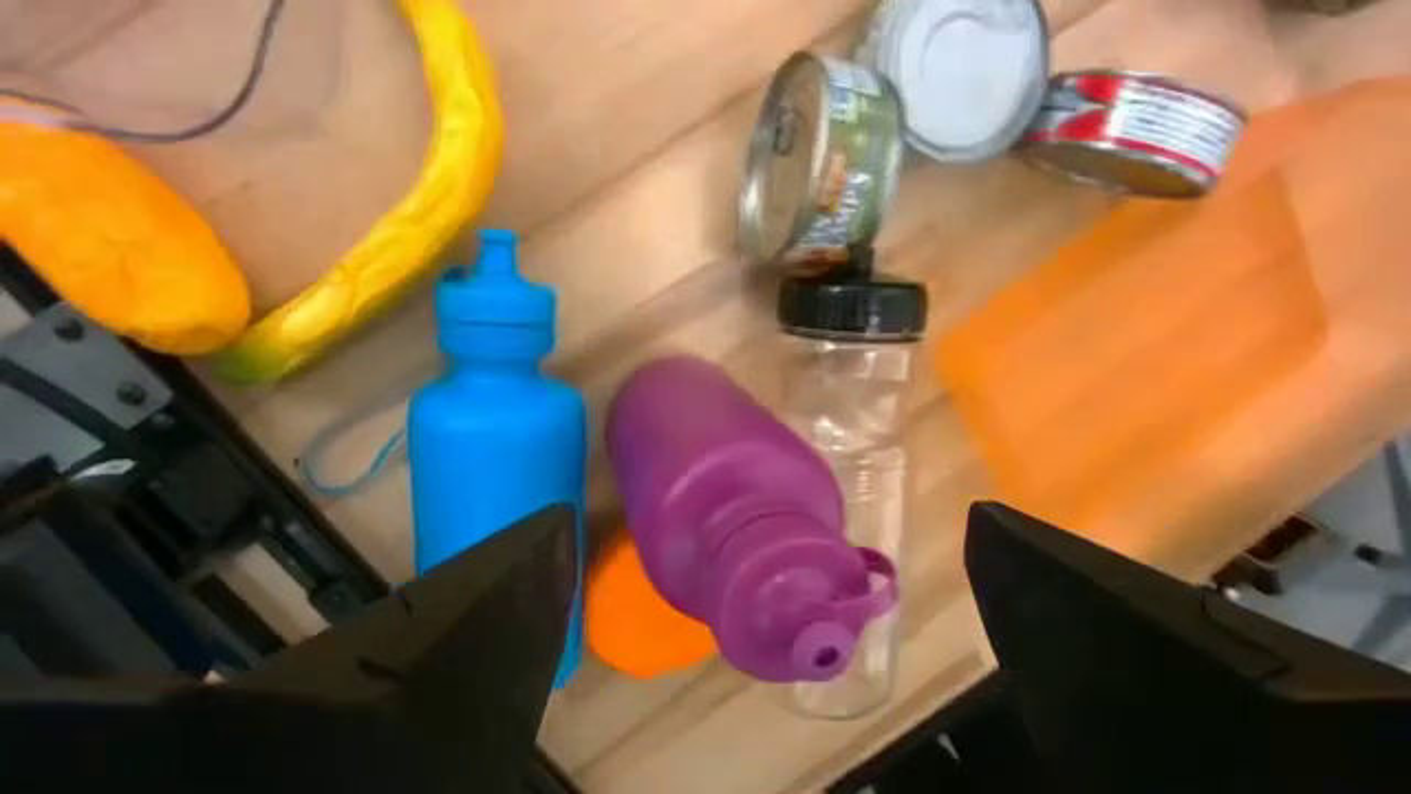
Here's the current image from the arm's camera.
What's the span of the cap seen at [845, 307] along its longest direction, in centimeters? approximately 6.5 cm
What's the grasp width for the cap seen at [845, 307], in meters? approximately 0.029 m
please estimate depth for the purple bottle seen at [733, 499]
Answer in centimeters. approximately 22.2 cm
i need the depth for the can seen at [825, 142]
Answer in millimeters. approximately 259 mm
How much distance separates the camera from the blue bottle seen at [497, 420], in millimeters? approximately 278 mm
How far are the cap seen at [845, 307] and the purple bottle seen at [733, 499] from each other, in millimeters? approximately 116 mm
